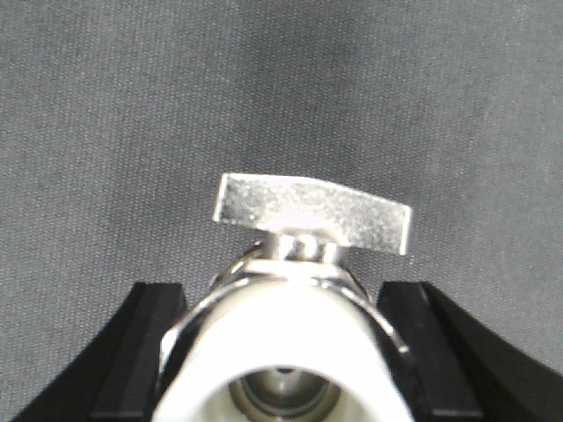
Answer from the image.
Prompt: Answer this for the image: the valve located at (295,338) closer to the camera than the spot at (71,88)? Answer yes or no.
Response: yes

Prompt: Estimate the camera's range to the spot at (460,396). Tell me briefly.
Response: It's roughly 9.4 centimeters from the lens.

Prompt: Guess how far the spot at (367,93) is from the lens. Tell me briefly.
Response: About 20.6 centimeters.

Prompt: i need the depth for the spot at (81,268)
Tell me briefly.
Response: That's 20.3 centimeters.

